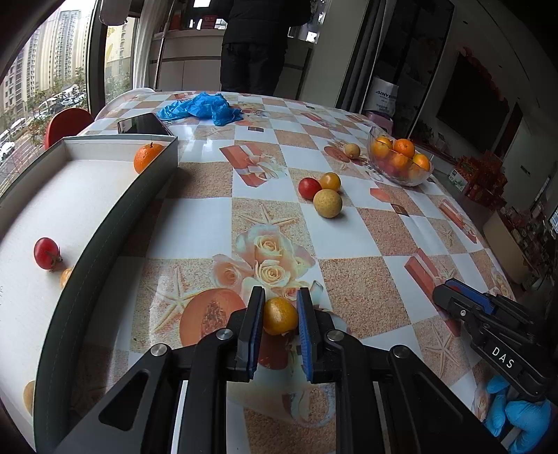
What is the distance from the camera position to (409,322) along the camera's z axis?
0.135 m

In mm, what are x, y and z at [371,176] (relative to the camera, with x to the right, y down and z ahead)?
(131, -91, 286)

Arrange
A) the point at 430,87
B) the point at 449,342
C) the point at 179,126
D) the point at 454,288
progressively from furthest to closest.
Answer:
the point at 430,87
the point at 179,126
the point at 454,288
the point at 449,342

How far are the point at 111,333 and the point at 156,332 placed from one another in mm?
31

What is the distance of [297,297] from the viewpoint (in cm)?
11.4

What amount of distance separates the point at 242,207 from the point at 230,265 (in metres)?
0.060

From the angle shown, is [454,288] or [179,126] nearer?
[454,288]

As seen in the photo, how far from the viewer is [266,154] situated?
0.255m

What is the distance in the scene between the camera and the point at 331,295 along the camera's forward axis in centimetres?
14.1

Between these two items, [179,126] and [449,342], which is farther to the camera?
[179,126]

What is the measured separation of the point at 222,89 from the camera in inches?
42.41

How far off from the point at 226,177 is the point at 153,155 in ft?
0.254

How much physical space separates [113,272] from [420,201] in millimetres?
379

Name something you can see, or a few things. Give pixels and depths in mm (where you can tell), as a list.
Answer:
- small yellow-orange fruit [280, 315]: 107 mm
- bench [384, 231]: 203 mm
- box [115, 224]: 114 mm
- yellow fruit [330, 182]: 212 mm
- red tomato [46, 253]
- brown fruit [327, 203]: 180 mm

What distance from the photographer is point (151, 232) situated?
0.142 meters

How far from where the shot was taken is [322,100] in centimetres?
131.3

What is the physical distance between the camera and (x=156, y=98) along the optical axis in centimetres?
39.5

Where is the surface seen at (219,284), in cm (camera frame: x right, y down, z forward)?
(-3.8, 2.9, 12.9)
